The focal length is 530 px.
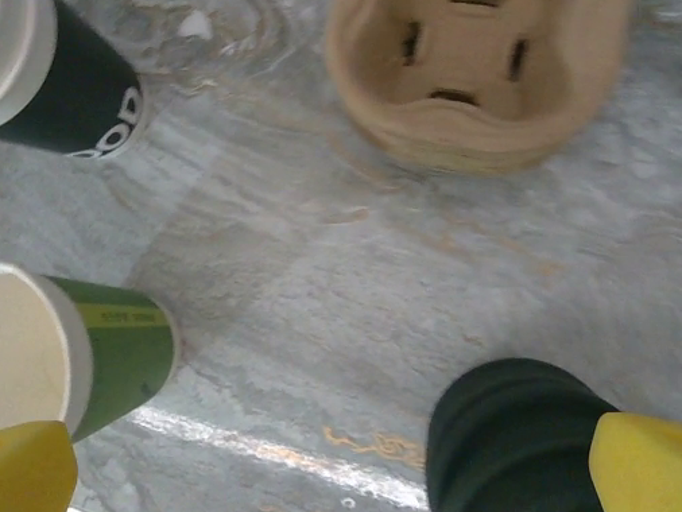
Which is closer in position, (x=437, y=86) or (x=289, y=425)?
(x=437, y=86)

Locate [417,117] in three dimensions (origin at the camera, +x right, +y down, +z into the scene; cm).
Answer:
(2.8, -5.1, 19.3)

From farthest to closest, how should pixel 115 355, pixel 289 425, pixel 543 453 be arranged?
pixel 289 425, pixel 115 355, pixel 543 453

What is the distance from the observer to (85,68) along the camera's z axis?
9.50 inches

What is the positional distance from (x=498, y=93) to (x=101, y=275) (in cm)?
24.1

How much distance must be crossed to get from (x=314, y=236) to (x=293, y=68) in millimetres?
97

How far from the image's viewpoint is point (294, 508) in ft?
0.919

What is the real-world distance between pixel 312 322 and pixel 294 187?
7.5 cm

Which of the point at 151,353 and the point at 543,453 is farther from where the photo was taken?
the point at 151,353

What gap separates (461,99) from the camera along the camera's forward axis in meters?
0.231

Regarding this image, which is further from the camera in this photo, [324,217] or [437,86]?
[324,217]

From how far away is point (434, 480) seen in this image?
20.9 centimetres

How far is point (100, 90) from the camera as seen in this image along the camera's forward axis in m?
0.257

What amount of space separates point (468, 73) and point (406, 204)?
0.243ft

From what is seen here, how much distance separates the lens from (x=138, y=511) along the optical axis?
29.7cm

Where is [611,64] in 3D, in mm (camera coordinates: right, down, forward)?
(95, -67, 184)

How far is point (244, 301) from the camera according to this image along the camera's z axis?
0.292m

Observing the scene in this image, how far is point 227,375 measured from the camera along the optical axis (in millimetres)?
292

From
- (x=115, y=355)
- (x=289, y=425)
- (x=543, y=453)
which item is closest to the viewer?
(x=543, y=453)

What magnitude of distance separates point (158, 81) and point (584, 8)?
233mm

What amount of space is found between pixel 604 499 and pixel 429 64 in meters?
0.192

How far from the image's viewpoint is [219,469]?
289 millimetres

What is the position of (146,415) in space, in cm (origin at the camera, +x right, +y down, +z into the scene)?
(-11.2, 9.1, 29.9)
